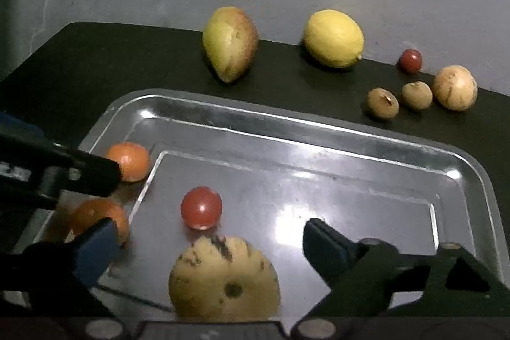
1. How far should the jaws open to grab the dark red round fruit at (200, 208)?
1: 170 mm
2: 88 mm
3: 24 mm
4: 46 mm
3
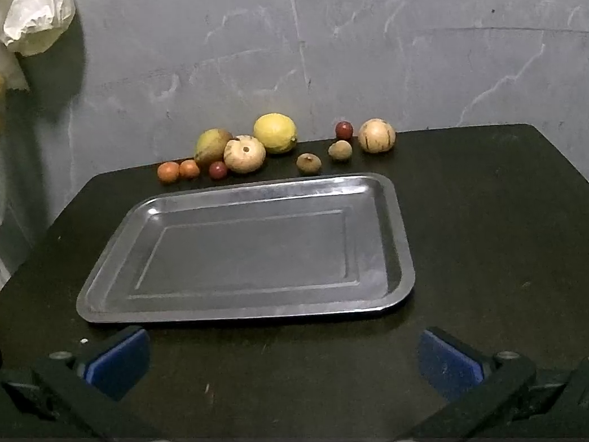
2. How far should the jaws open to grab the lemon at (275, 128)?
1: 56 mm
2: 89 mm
1
